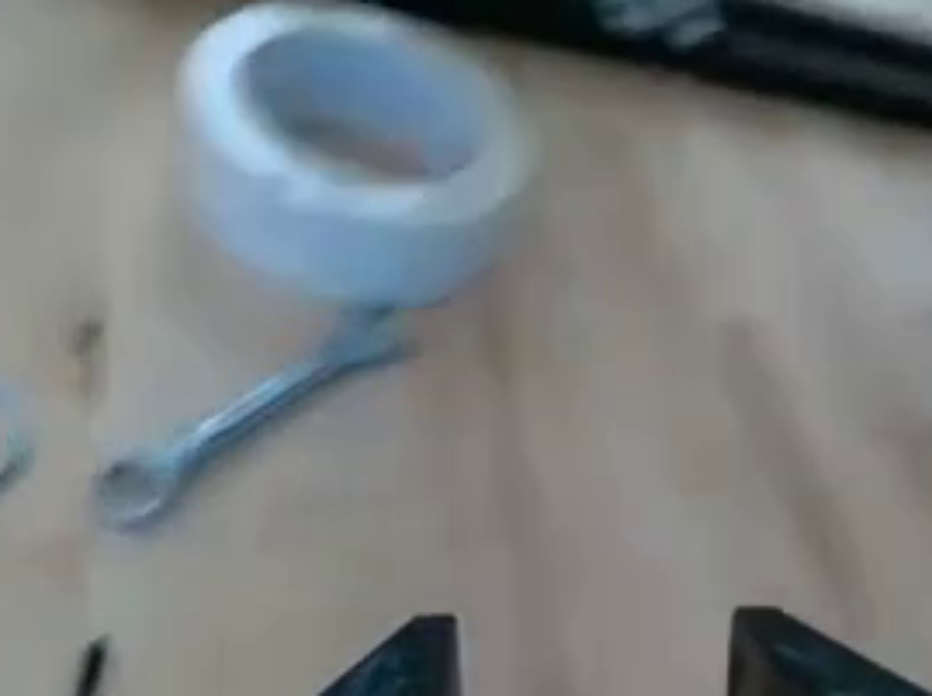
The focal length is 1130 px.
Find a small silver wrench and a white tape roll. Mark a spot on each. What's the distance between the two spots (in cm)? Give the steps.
Small silver wrench: pixel (143, 483), depth ≈ 29.9 cm
White tape roll: pixel (382, 244), depth ≈ 35.2 cm
Gap across the image ≈ 9.6 cm
Depth gap = 35.2 − 29.9 = 5.3 cm
Straight-line distance = √(gap across the image² + depth gap²) = √(9.6² + 5.3²) = 11.0 cm
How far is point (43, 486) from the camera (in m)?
0.288
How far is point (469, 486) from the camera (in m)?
0.336
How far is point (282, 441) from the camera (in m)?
0.324
